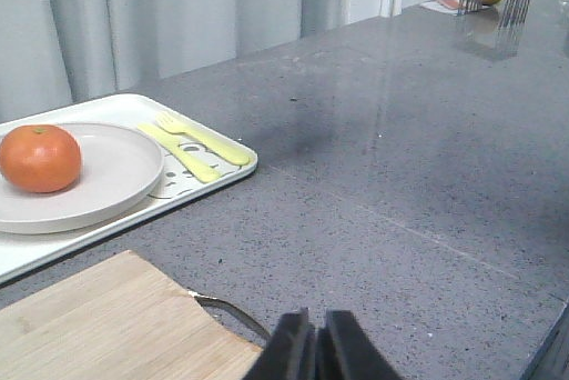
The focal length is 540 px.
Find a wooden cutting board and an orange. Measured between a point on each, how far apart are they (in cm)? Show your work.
Wooden cutting board: pixel (77, 376), depth ≈ 34.1 cm
Orange: pixel (38, 156), depth ≈ 49.5 cm
Offset across the image ≈ 18.6 cm
Depth offset = 49.5 − 34.1 = 15.4 cm
Total distance = √(offset across the image² + depth offset²) = √(18.6² + 15.4²) = 24.1 cm
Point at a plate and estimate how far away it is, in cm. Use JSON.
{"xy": [123, 161], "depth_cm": 59.1}
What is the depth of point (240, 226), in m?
0.51
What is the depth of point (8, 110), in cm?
68.9
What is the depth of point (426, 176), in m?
0.61
